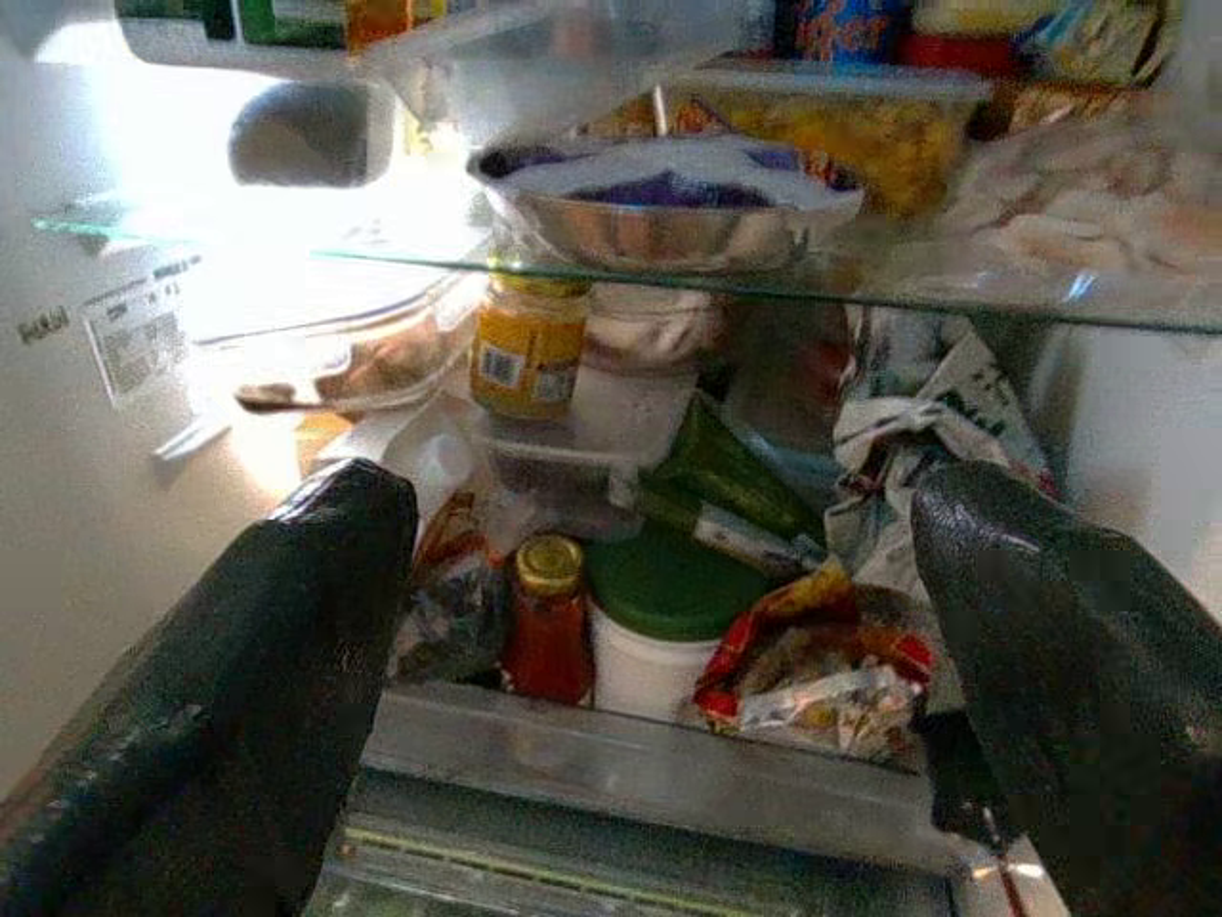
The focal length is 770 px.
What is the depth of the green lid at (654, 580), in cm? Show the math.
Actual size ≈ 8.6 cm
Endpoints: (589, 548), (733, 620)
Apparent size = √((733 - 589)² + (620 - 548)²) = 161 px
Distance = focal length × actual size / apparent size = 770 × 8.6 / 161 = 41.1 cm
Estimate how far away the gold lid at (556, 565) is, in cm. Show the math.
Actual size ≈ 3.5 cm
Endpoints: (516, 565), (581, 565)
Apparent size = 581 - 516 = 65 px
Distance = focal length × actual size / apparent size = 770 × 3.5 / 65 = 41.5 cm
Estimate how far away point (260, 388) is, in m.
0.410
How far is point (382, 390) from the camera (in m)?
0.409
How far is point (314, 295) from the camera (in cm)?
39.7
